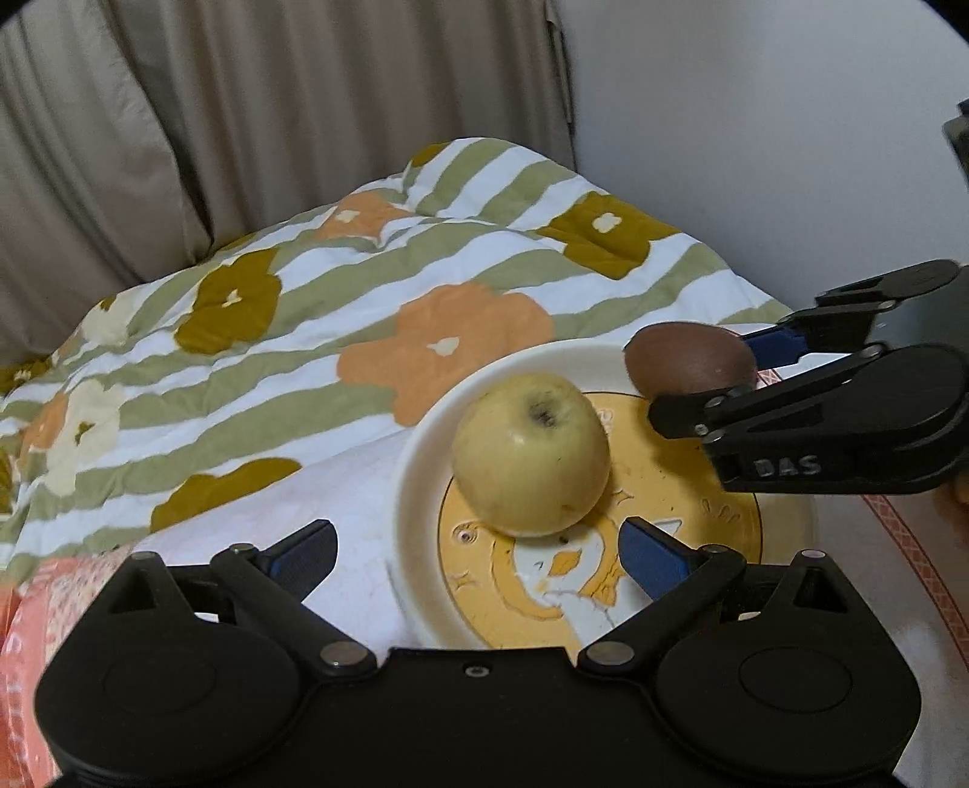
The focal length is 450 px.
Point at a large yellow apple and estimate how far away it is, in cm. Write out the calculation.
Location: (530, 450)
Opposite edges: (487, 390), (575, 522)
Span in the image = √((575 − 487)² + (522 − 390)²) = 159 px
Physical span ≈ 6.7 cm
Distance = focal length × physical span / span in the image = 450 × 6.7 / 159 = 19.0 cm
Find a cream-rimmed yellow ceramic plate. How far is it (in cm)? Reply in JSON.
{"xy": [469, 587], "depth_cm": 19.9}
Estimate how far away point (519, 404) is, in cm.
18.4
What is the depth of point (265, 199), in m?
0.996
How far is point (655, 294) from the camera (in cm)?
57.1
